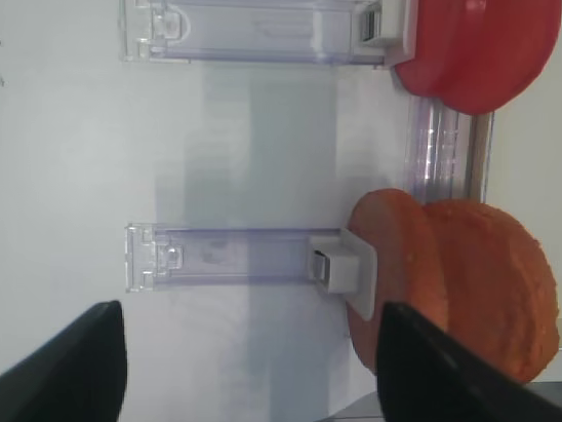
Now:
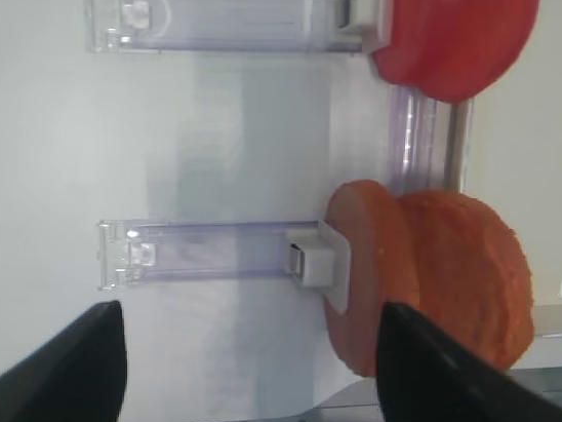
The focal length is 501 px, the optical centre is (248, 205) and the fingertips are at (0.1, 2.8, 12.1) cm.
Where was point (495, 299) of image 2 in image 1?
[521, 309]
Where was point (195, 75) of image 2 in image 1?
[218, 85]
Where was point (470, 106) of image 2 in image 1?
[491, 119]
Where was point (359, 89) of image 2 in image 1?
[380, 102]
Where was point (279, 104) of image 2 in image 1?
[301, 114]
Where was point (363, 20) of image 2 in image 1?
[388, 33]
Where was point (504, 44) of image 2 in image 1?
[529, 58]
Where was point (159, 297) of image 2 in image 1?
[181, 300]
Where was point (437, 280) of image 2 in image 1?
[461, 289]
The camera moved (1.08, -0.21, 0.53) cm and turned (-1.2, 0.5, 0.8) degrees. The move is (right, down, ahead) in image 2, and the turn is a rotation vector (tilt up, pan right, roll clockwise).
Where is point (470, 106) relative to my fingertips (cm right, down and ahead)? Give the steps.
Match in image 1: (491, 119)
Lens distortion: small
Corrected for the turn = (491, 119) rotated by (1.2, -0.5, -0.8) degrees = (485, 105)
Shift in x = 485 − 470 = 15 px
Pixels from centre = 485 − 248 = 237 px
Depth = (focal length × move right − pixels from centre × move ahead) ÷ shift = (501 × 1.08 − 237 × 0.53) ÷ 15 = (541.08 − 125.61) ÷ 15 = 415.47 ÷ 15 = 27.7 cm
Right of the camera ≈ 12.1 cm
Down from the camera ≈ -5.4 cm
Offset = (right, down, depth) − fingertips = (12.1, -5.4, 27.7) − (0.1, 2.8, 12.1) = (12.0, -8.2, 15.6) cm
Between the fingers? no
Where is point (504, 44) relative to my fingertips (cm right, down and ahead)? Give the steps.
Match in image 1: (529, 58)
Lens distortion: small
Corrected for the turn = (529, 58) rotated by (1.2, -0.5, -0.8) degrees = (523, 43)
Shift in x = 523 − 504 = 19 px
Pixels from centre = 523 − 248 = 275 px
Depth = (focal length × move right − pixels from centre × move ahead) ÷ shift = (501 × 1.08 − 275 × 0.53) ÷ 19 = (541.08 − 145.75) ÷ 19 = 395.33 ÷ 19 = 20.8 cm
Right of the camera ≈ 10.5 cm
Down from the camera ≈ -6.6 cm
Offset = (right, down, depth) − fingertips = (10.5, -6.6, 20.8) − (0.1, 2.8, 12.1) = (10.4, -9.4, 8.7) cm
Between the fingers? no
